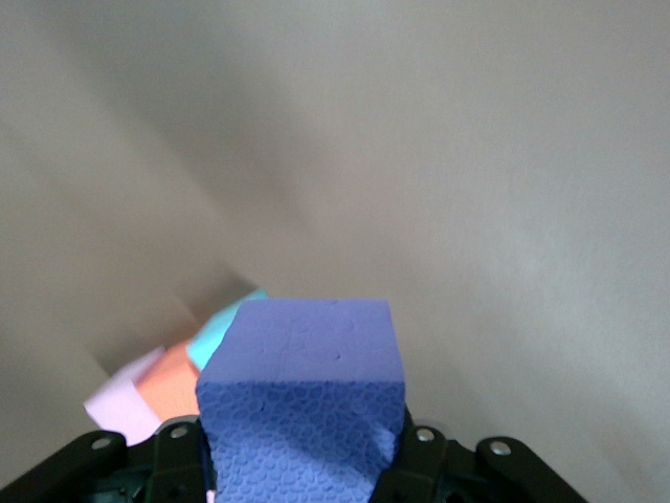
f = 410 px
[request] closest to cam between the purple block at (303, 399) and the spot at pixel (536, 216)? Return JSON.
[reply] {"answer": "purple block at (303, 399)"}
[request] Would you say the spot at pixel (165, 104) lies more than 100 mm from where the camera is? Return JSON.
[reply] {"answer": true}
[request] Need depth of the spot at pixel (236, 244) from the camera. (Unit: millimeters) Return JSON.
[reply] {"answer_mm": 362}
[request] Can you tell how much farther the camera is from the spot at pixel (17, 418) than from the spot at pixel (556, 138)? (Unit: millimeters) Return JSON.
[reply] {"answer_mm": 146}
[request] distance from camera to the spot at pixel (415, 268)? (Unit: millimeters) Return JSON.
[reply] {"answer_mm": 352}
